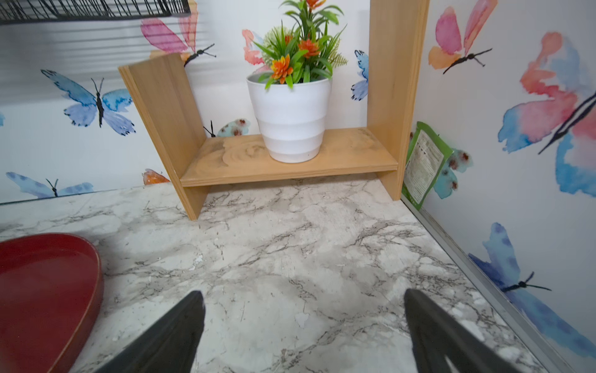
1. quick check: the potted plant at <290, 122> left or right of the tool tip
Left.
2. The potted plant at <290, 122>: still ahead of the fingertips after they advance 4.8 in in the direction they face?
Yes.
